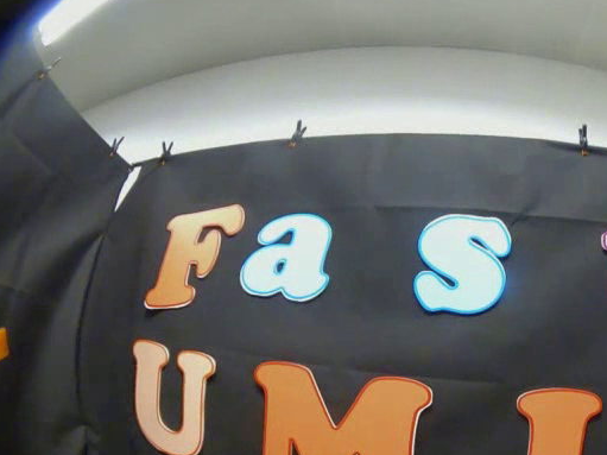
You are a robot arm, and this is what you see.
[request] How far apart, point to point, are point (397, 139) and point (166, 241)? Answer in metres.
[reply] 0.617
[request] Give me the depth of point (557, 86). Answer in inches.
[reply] 57.1
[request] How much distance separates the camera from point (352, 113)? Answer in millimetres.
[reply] 1715
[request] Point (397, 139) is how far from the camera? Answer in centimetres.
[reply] 85.9
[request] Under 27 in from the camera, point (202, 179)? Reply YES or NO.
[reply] NO
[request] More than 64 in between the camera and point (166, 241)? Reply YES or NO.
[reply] NO
